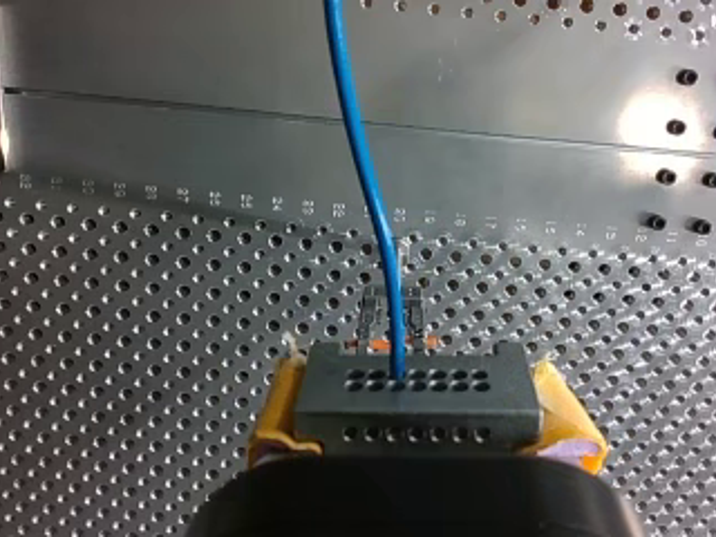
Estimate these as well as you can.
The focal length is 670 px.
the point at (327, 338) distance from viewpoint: 0.466 meters
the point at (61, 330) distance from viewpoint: 0.475 meters
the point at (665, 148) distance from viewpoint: 0.417 meters
